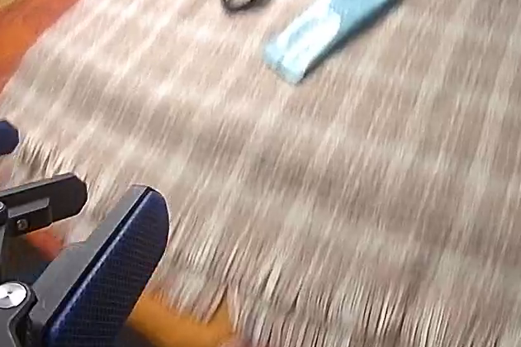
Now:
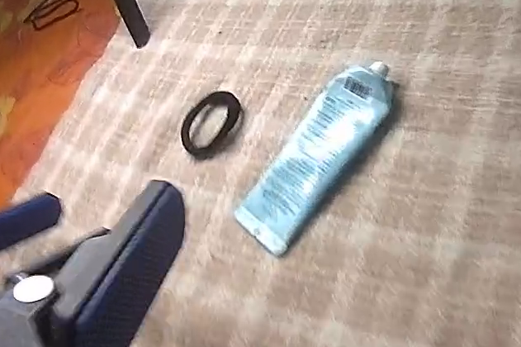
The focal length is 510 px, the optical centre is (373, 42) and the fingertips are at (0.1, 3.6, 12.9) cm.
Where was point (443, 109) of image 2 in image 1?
[436, 1]
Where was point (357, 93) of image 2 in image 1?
out of view
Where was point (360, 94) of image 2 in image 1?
out of view
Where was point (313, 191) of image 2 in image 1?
[329, 38]
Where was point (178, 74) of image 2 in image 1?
out of view
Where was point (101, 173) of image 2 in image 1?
[135, 22]
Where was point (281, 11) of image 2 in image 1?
out of view
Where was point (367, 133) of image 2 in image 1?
[377, 6]
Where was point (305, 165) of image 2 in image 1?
[324, 22]
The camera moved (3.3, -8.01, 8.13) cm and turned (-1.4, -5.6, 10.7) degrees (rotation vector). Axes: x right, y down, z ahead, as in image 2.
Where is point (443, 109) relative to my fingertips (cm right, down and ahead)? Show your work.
In image 1: (436, 1)
Lens distortion: small
Without the rotation = (436, 1) rotated by (1.4, 5.6, -10.7) degrees = (477, -28)
Parallax in y = -28 - 109 = -137 px
Pixels from centre = -28 - 42 = -70 px
Depth = (focal length * move down - pixels from centre * move ahead) / parallax = (510 * (-8.01) - (-70) * 8.13) / (-137) = (-4085.1 - (-569.1)) / (-137) = -3516 / (-137) = 25.7 cm
Right of the camera = (x - centre x) * depth / focal length = (443 - 373) * 25.7 / 510 = 3.5 cm
Down from the camera = (y - centre y) * depth / focal length = (109 - 42) * 25.7 / 510 = 3.4 cm
Offset = (right, down, depth) - fingertips = (3.5, 3.4, 25.7) - (0.1, 3.6, 12.9) = (3.4, -0.2, 12.8) cm
Between the fingers? no
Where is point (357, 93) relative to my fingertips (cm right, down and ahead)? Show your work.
In image 1: out of view, so can't triangulate
Depth ≈ 26.0 cm
Right of the camera = (x - centre x) * depth / focal length = (357 - 373) * 26.0 / 510 = -0.8 cm
Down from the camera = (y - centre y) * depth / focal length = (93 - 42) * 26.0 / 510 = 2.6 cm
Offset = (right, down, depth) - fingertips = (-0.8, 2.6, 26.0) - (0.1, 3.6, 12.9) = (-0.9, -1.0, 13.1) cm
Between the fingers? no
